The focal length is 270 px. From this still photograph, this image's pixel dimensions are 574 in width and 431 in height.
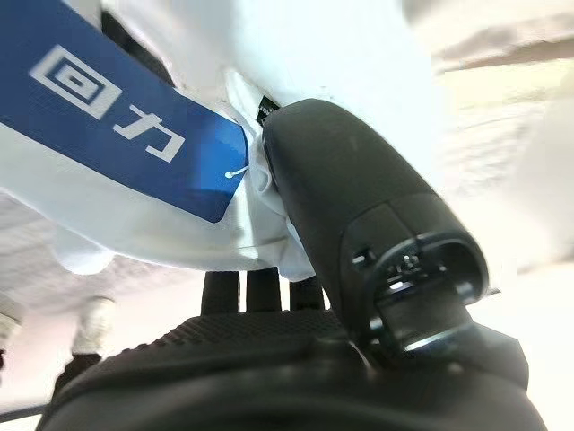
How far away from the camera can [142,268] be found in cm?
94.5

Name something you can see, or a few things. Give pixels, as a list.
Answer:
- blue tag (125, 126)
- garment (296, 81)
